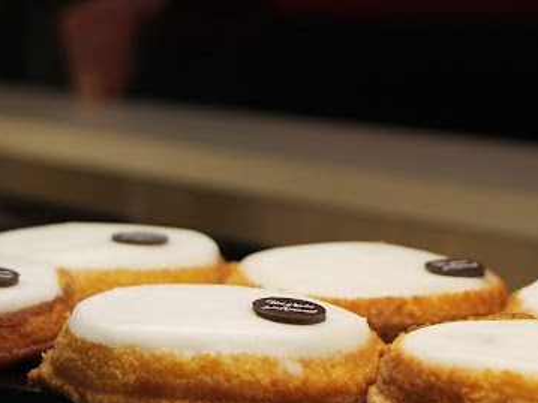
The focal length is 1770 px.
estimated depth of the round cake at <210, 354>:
41.8 cm
